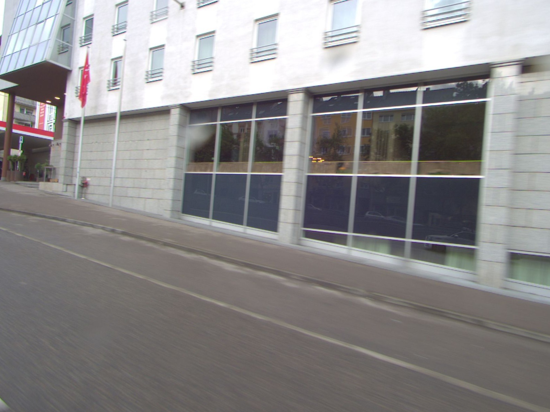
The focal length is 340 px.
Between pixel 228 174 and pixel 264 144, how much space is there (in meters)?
2.80

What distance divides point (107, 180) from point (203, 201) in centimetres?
739

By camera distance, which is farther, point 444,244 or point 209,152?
point 209,152

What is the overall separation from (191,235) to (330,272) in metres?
5.25

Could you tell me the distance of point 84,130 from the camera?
2082 centimetres

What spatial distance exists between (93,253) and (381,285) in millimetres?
6473

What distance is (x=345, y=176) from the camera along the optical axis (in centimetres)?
1153

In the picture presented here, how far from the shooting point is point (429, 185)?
32.7ft

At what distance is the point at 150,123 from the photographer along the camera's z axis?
17424mm

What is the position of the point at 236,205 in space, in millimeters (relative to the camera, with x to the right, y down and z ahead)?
(-1581, -36, 14041)

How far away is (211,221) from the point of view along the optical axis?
14830 mm

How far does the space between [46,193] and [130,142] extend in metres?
6.95

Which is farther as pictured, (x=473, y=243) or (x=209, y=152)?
(x=209, y=152)

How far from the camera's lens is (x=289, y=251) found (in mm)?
10188

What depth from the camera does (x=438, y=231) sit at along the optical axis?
976cm

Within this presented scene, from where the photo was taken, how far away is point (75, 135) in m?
21.3

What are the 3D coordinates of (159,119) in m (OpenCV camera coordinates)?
(-5.63, -4.06, 17.03)

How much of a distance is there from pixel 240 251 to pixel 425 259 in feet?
18.7

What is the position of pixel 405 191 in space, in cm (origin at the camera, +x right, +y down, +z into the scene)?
(408, -44, 1039)

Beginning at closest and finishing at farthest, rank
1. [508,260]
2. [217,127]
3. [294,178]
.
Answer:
[508,260]
[294,178]
[217,127]

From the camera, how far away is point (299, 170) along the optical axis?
12152 mm

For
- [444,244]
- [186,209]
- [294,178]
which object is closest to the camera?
[444,244]
